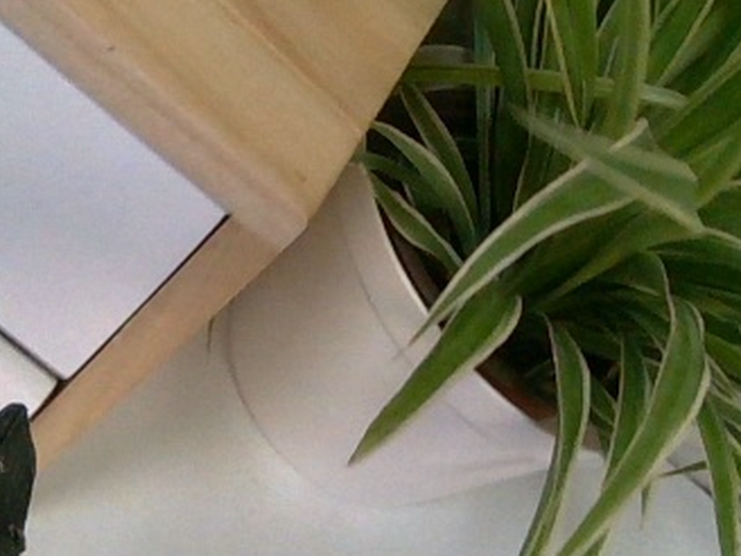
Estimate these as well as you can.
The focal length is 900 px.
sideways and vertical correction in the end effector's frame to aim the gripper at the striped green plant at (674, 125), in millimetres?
right: 96 / down: 35
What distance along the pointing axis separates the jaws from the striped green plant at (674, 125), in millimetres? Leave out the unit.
164
